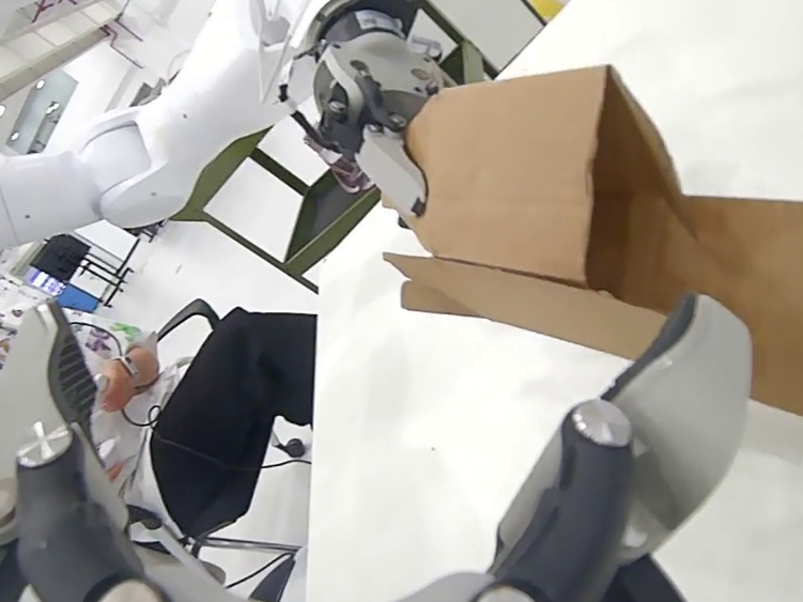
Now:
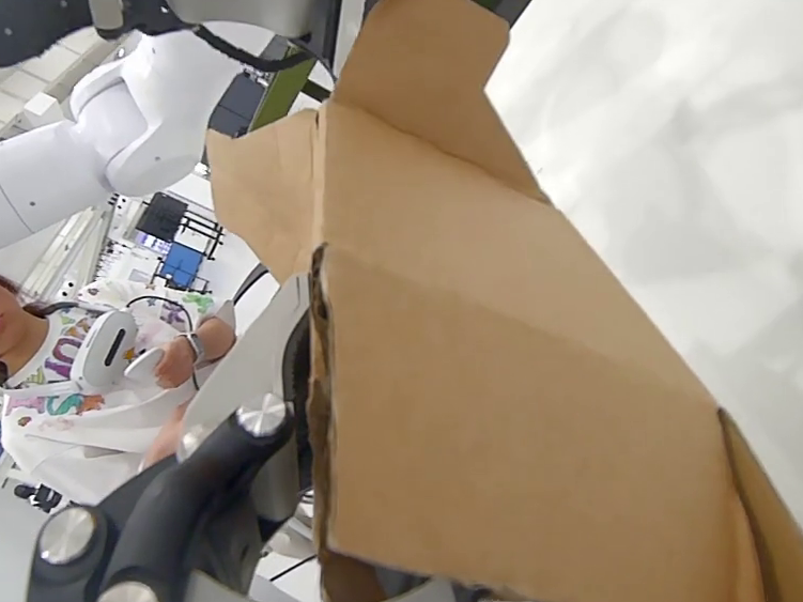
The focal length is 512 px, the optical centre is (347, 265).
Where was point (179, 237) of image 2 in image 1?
[75, 279]
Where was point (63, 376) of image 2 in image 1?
out of view
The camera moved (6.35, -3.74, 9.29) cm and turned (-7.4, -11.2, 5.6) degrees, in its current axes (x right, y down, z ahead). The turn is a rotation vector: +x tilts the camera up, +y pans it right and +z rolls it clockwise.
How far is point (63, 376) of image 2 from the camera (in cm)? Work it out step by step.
In image 1: out of view, so can't triangulate
Depth by eye ~ 85.9 cm
